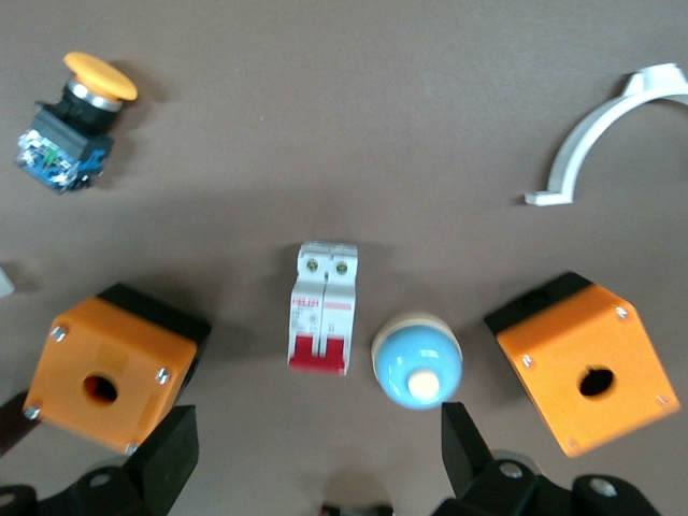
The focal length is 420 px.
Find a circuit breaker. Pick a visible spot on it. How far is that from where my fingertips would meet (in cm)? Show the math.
Where the fingertips would meet: pixel (319, 411), depth ≈ 16.4 cm
Circuit breaker: pixel (325, 306), depth ≈ 23.2 cm
Forward = object depth − fingertip depth = 23.2 − 16.4 = 6.8 cm
Right of the fingertips ≈ -0.1 cm
Down from the fingertips ≈ -3.3 cm
Distance = √(forward² + right² + down²) = √(6.8² + (-0.1)² + (-3.3)²) = 7.6 cm
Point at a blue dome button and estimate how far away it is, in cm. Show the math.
Location: (418, 360)
Opposite edges: (377, 381), (457, 341)
Span in pixels = √((457 − 377)² + (381 − 341)²) = 89 px
Actual span ≈ 6.0 cm
Distance = focal length × actual span / span in pixels = 420 × 6.0 / 89 = 28.3 cm
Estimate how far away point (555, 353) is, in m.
0.24
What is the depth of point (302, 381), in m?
0.32
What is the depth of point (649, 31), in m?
0.25
